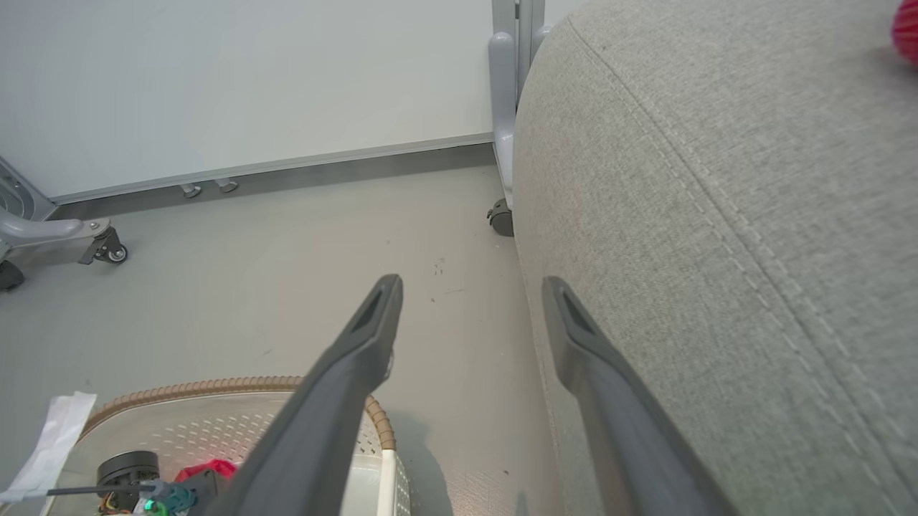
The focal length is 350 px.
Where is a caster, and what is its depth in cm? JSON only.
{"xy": [501, 212], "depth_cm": 57.3}
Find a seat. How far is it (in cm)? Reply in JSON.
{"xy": [716, 251], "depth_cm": 11.7}
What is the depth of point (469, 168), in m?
0.746
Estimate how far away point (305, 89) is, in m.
0.583
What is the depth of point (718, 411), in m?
0.103
